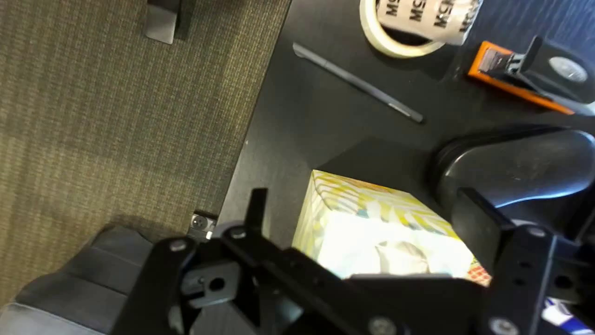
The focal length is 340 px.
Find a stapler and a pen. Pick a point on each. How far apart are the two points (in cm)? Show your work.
Stapler: pixel (525, 75), depth ≈ 28.2 cm
Pen: pixel (358, 83), depth ≈ 34.9 cm
Gap in the image plane ≈ 12.7 cm
Depth gap = 34.9 − 28.2 = 6.7 cm
Total distance = √(gap in the image plane² + depth gap²) = √(12.7² + 6.7²) = 14.4 cm
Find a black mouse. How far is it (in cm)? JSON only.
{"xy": [520, 163], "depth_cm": 33.2}
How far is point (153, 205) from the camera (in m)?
1.125
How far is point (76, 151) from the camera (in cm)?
107.5
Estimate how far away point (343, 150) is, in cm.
36.6
